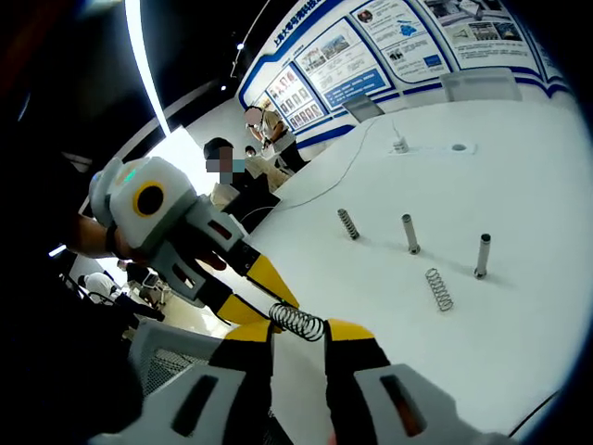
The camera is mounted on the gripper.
1. point (404, 271) vs point (194, 133), which is further away
1) point (404, 271) 2) point (194, 133)
2)
2. Guess how far point (378, 260) is from the lens.
1) 106 in 2) 22 in 3) 48 in 4) 10 in
4)
3. Which has more distance from the camera: point (285, 64) or point (414, 354)?
1) point (285, 64) 2) point (414, 354)
1)
4. Quick one: depth of point (397, 302)?
1) 13 in 2) 8 in 3) 4 in 4) 3 in
2)
5. What's the range from the camera to point (422, 115)?
1) 37 in 2) 15 in 3) 58 in 4) 24 in
4)
